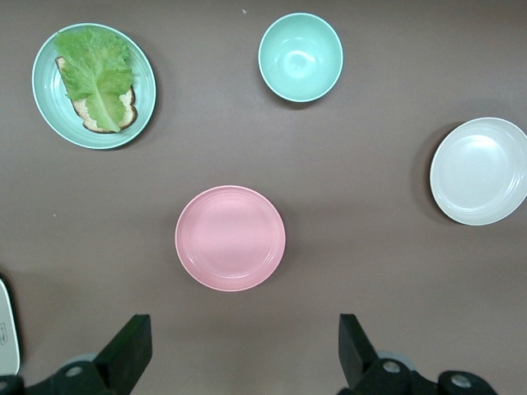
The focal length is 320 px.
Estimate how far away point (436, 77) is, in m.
0.56
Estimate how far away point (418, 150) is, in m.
0.58
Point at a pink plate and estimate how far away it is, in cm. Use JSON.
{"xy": [229, 230], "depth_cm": 59.2}
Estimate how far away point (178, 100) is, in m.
0.55
